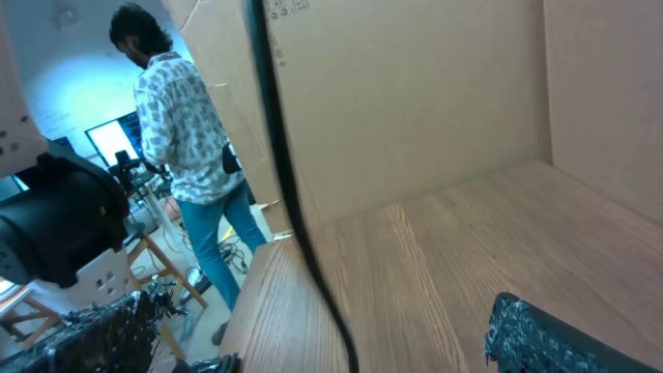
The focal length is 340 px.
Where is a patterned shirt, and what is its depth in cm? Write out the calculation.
Position in the image: (184, 139)
Edge pixels: (149, 62), (210, 202)
Size in the image = sqrt((210 - 149)**2 + (202 - 62)**2) = 153 px
True size ~ 69.6 cm
Depth = focal length * true size / size in the image = 340 * 69.6 / 153 = 154.7 cm
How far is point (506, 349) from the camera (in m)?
0.087
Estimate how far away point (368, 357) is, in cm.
51.4
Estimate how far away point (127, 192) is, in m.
2.221
